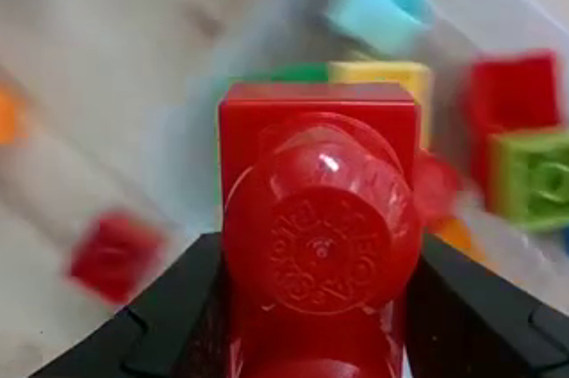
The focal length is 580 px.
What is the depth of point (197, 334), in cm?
7.1
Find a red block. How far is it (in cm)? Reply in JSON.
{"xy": [511, 95], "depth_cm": 23.0}
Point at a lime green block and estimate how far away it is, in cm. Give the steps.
Location: (546, 159)
Opposite edges: (547, 131), (547, 229)
Size in the image = 229 - 131 = 98 px
Real size: about 3.6 cm
Distance = focal length * real size / size in the image = 580 * 3.6 / 98 = 21.3 cm
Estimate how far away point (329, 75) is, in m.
0.228
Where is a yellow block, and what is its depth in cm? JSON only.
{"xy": [416, 73], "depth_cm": 21.8}
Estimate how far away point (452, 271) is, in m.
0.085
